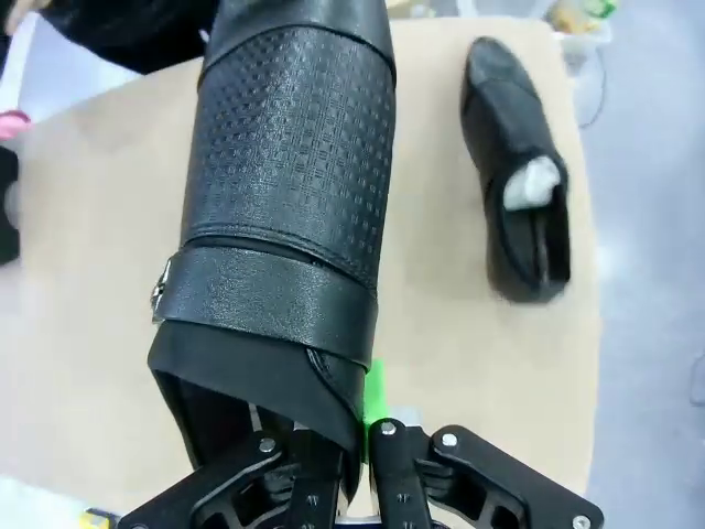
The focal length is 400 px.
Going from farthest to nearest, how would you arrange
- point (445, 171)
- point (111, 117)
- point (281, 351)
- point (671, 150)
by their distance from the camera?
point (671, 150), point (111, 117), point (445, 171), point (281, 351)

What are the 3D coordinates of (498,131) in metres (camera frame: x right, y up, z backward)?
(0.127, 0.122, -0.318)

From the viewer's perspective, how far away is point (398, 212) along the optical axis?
0.393 m

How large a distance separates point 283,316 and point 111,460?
53.7 centimetres

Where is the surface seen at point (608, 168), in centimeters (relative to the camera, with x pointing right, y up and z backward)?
(91.7, 37.4, -119.7)

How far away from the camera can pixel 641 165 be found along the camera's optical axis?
1178 millimetres

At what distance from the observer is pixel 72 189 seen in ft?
1.415

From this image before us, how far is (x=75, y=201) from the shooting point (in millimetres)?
432

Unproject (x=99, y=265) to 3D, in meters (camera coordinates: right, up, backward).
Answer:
(-0.315, 0.009, -0.431)

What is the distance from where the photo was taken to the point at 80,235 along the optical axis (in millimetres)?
432

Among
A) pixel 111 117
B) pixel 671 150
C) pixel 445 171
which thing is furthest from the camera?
pixel 671 150

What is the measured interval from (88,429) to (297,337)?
1.779ft

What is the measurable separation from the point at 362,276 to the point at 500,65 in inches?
13.46

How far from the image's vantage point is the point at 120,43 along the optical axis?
50.8 centimetres

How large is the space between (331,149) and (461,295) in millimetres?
312

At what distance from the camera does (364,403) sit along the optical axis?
114 millimetres

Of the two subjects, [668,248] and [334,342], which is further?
[668,248]

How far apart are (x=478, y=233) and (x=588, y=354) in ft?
0.603

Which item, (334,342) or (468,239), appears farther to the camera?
(468,239)

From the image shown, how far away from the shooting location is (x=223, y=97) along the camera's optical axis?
109 mm

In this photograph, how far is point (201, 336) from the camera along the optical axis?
0.091 metres

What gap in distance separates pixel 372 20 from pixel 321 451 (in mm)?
133

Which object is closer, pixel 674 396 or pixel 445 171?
pixel 445 171
